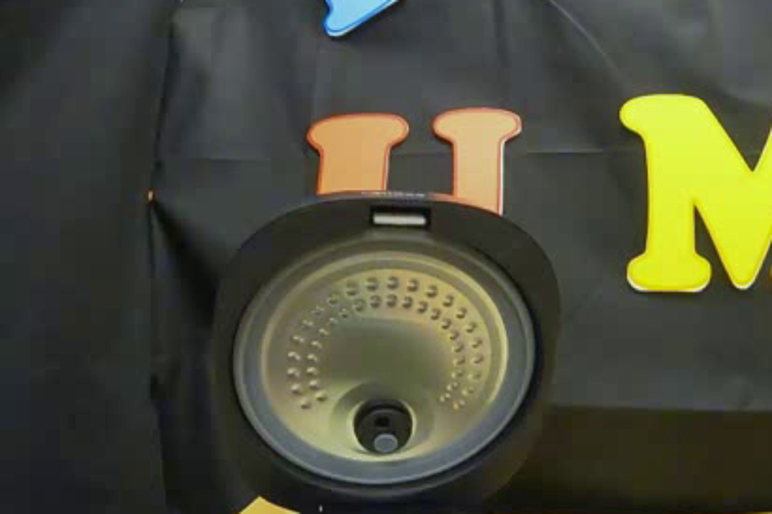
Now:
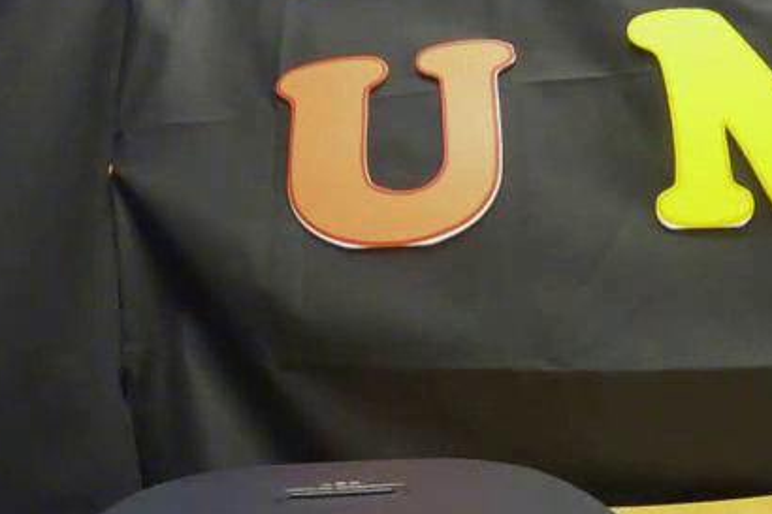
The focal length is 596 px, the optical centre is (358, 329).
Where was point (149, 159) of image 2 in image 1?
[186, 189]
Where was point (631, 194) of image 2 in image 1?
[607, 258]
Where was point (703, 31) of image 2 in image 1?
[686, 116]
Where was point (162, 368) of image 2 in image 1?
[185, 378]
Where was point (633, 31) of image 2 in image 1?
[625, 113]
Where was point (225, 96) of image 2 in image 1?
[258, 137]
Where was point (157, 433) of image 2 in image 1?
[179, 437]
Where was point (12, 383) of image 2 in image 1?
[49, 385]
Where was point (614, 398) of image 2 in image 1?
[577, 427]
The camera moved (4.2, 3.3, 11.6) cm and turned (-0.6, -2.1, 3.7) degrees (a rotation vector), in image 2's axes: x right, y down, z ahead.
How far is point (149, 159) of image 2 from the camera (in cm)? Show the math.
Same point in image 1: (186, 189)
Lens distortion: too large to triangulate
Depth by eye ≈ 78.8 cm
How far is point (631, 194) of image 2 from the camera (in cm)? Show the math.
Same point in image 1: (607, 258)
Lens distortion: too large to triangulate
Depth by eye ≈ 56.4 cm
